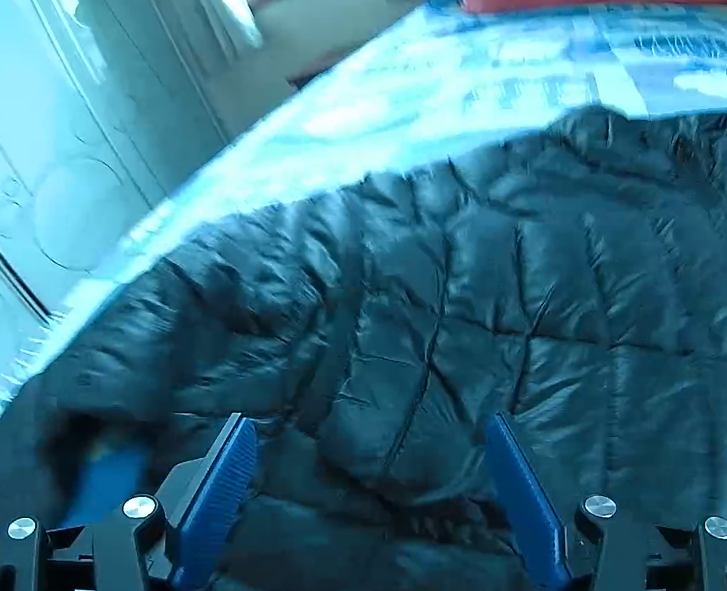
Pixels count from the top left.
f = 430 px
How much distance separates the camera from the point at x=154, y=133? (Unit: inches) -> 72.9 inches
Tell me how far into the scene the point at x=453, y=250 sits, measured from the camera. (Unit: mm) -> 234 millimeters
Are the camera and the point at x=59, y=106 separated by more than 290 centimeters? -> Nope
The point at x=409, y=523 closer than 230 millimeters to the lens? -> Yep
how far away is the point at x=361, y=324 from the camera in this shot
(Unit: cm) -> 22.7 centimeters
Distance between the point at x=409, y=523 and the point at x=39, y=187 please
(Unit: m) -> 1.935 meters
